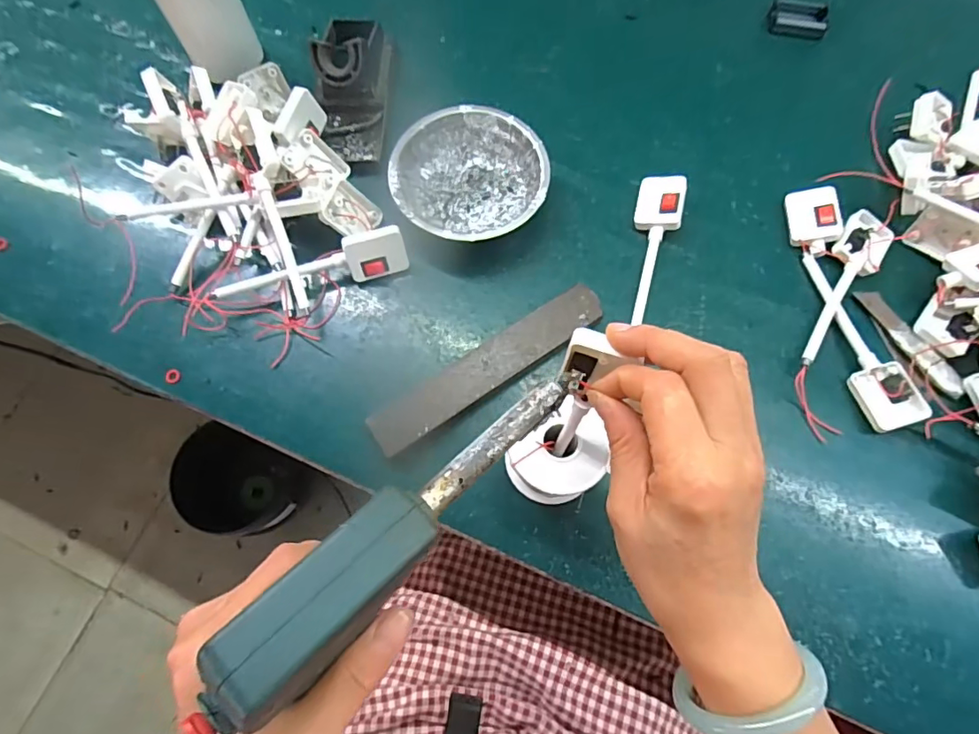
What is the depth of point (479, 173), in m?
0.43
